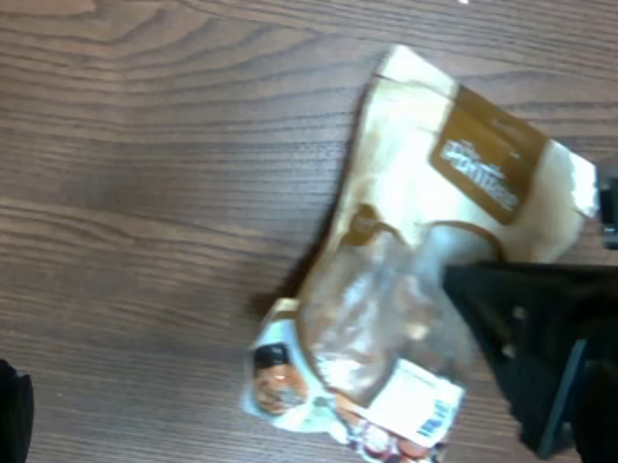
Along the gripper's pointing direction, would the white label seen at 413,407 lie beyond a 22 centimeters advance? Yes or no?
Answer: No.
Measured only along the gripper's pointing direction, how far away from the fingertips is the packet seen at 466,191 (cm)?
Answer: About 22.9 centimeters along the axis.
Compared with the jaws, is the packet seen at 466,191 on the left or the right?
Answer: Right.
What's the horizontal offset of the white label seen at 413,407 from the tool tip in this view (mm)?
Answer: 72 millimeters to the right to line up with the white label seen at 413,407.
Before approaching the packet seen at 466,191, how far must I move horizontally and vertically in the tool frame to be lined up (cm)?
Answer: The in-plane displacement from the gripper axis to the packet seen at 466,191 amounts to 10.9 centimeters to the right and 6.8 centimeters down.
